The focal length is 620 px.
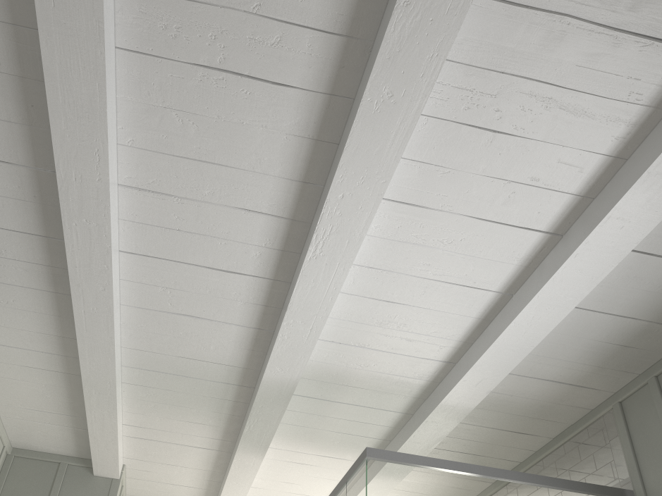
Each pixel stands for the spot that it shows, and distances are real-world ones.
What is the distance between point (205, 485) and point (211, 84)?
3.37m

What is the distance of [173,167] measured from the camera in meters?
2.03

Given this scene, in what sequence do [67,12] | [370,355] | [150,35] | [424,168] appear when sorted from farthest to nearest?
[370,355]
[424,168]
[150,35]
[67,12]

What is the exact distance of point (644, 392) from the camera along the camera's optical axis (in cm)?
286

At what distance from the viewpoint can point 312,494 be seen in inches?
171

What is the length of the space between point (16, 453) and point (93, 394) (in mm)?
1353

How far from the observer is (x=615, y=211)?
6.49 feet

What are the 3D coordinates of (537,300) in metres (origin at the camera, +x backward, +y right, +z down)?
(-2.34, 0.76, 0.19)

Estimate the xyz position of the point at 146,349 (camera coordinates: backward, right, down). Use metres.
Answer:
(-2.92, -0.88, 0.48)

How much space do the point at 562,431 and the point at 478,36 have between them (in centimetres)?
244

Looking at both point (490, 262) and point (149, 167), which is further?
point (490, 262)

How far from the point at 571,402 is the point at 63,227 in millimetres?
2470

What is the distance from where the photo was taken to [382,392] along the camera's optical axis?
3.13 metres

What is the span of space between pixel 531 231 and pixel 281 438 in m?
2.10

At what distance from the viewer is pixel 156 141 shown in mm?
1948

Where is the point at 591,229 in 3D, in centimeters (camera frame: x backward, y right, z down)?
(-205, 83, -6)

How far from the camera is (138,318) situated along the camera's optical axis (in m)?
2.72

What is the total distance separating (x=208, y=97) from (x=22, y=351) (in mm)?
1922

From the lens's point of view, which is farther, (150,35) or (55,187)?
(55,187)

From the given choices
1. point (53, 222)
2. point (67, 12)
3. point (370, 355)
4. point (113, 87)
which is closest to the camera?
point (67, 12)

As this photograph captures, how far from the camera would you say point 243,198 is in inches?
83.6

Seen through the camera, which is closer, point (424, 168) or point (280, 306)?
point (424, 168)

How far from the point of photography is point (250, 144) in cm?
194
